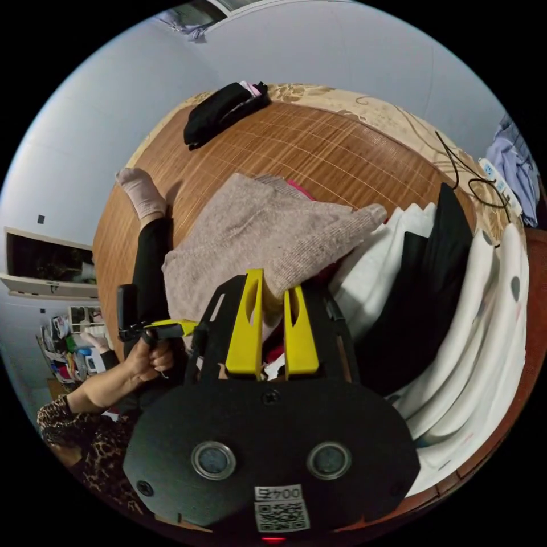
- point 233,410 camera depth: 44 mm.
